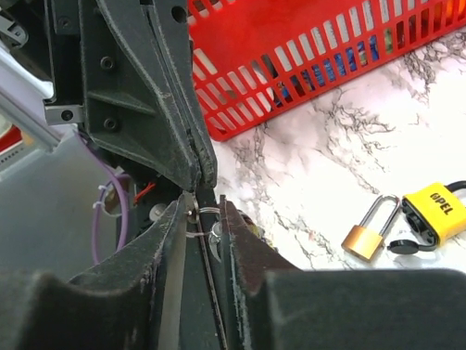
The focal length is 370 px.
Out of the red basket and the yellow OPEL padlock at (435, 215), the one further from the camera is the red basket.
Measured from the camera, the small brass padlock at (364, 241) is 337 mm away.
Side to side, the width of the small brass padlock at (364, 241) is about 26 mm.
